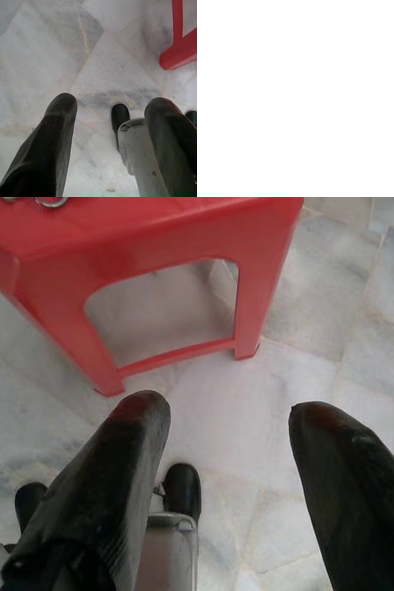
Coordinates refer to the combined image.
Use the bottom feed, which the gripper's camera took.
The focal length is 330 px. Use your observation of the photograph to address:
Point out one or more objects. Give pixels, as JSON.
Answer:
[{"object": "key rings", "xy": [48, 201]}]

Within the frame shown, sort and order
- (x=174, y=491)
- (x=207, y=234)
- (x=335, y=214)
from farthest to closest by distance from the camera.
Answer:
(x=335, y=214)
(x=174, y=491)
(x=207, y=234)

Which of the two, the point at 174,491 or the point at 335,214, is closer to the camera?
the point at 174,491

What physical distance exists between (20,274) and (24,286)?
0.034 feet

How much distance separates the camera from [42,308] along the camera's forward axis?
0.922 feet

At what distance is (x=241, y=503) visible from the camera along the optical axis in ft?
2.106

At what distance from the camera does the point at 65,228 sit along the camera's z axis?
0.232 metres

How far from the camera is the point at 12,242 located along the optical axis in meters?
0.231

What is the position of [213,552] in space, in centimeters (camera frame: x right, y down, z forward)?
(3.1, 30.4, 63.1)

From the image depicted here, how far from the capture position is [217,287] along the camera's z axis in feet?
2.247

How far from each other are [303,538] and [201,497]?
21.5cm

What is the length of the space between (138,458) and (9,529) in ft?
2.329

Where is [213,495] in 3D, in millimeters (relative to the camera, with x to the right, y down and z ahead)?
(33, 198, 643)

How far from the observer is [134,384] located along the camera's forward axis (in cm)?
66.5

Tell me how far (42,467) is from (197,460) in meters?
0.305

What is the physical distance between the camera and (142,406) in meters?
0.083

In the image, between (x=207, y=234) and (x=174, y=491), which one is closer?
(x=207, y=234)

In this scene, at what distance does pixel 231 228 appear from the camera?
0.805 feet
